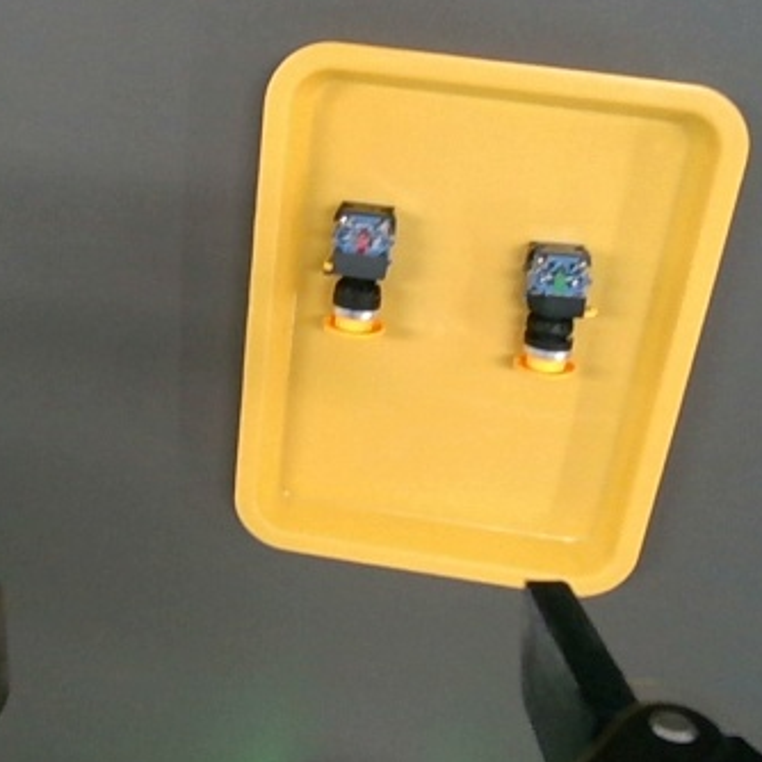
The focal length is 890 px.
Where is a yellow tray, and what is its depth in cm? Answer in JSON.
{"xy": [402, 448], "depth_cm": 58.9}
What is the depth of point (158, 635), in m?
0.671
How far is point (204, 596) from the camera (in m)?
0.653
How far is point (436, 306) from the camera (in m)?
0.552
